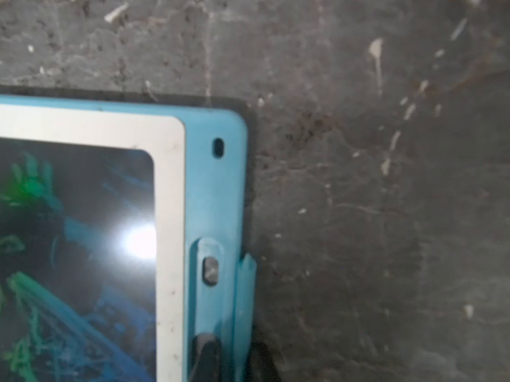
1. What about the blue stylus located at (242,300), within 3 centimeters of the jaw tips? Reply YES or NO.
YES.
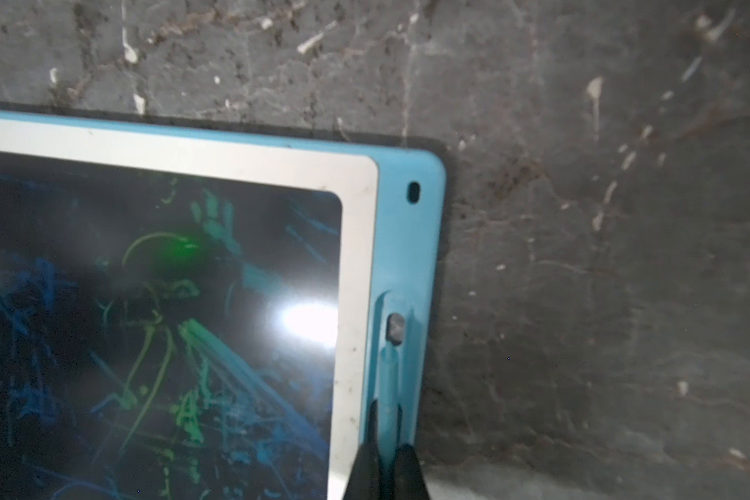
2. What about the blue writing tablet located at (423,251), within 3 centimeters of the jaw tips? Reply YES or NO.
NO.
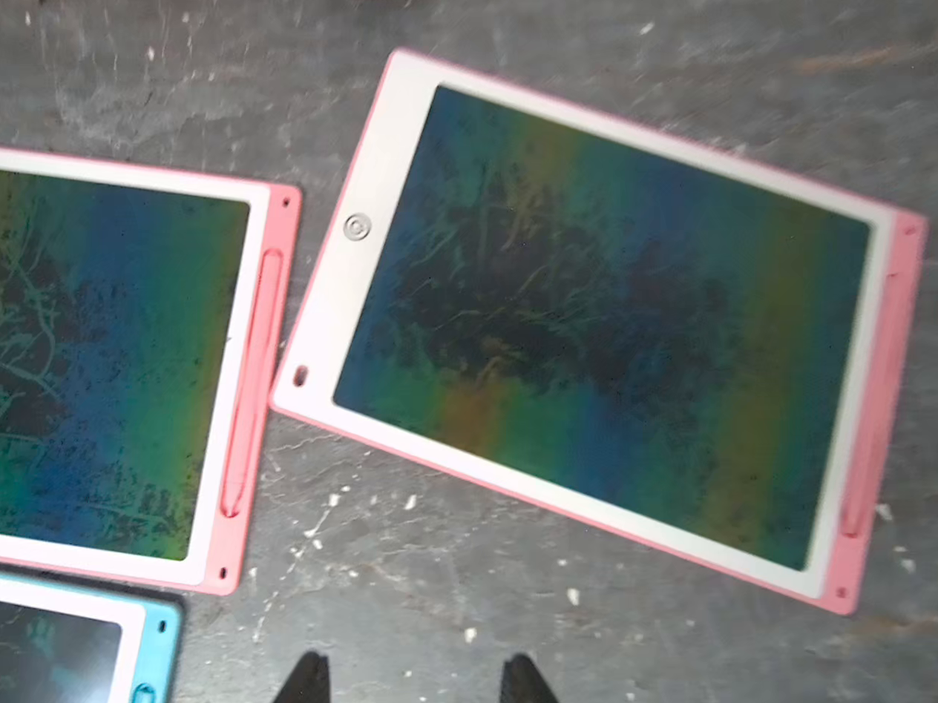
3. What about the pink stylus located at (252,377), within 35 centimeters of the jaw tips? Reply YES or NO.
YES.
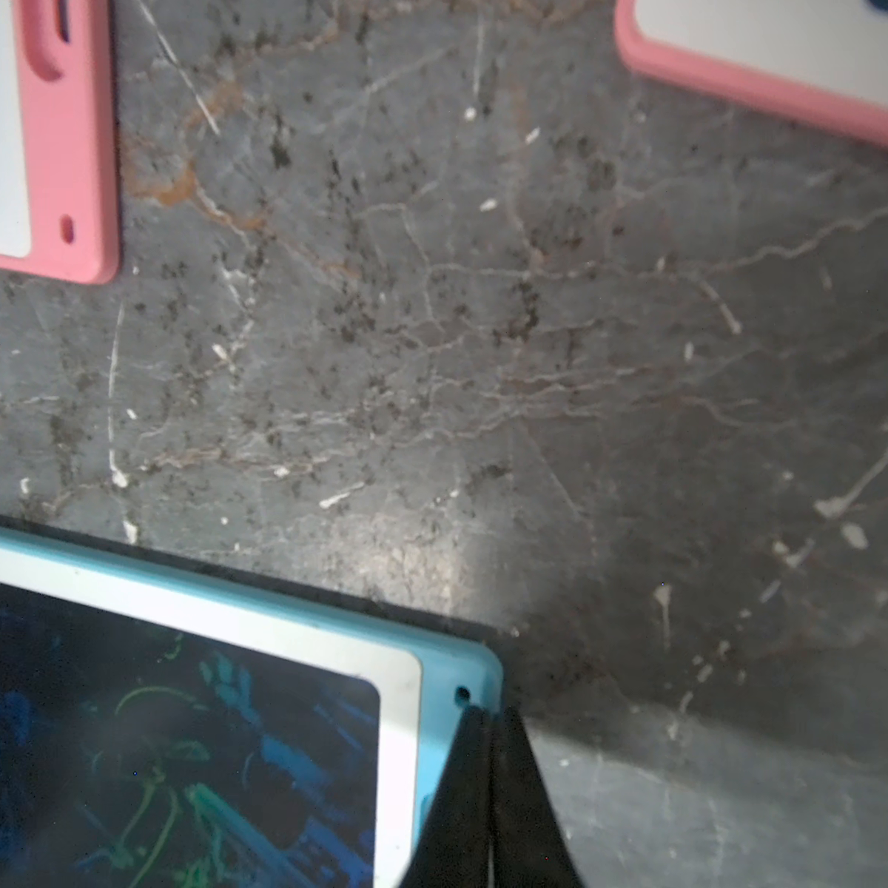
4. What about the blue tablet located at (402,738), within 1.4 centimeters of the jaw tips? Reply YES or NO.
NO.
